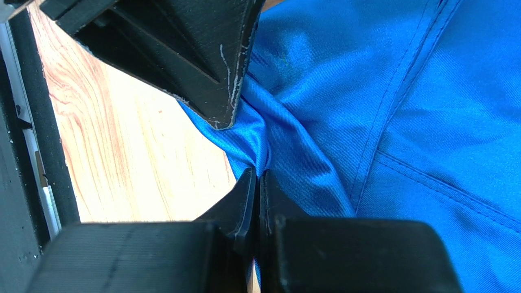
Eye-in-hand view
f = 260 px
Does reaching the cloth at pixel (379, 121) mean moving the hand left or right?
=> right
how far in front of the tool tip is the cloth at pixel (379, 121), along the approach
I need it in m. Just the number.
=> 0.023
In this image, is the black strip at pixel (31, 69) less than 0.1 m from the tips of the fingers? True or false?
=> false
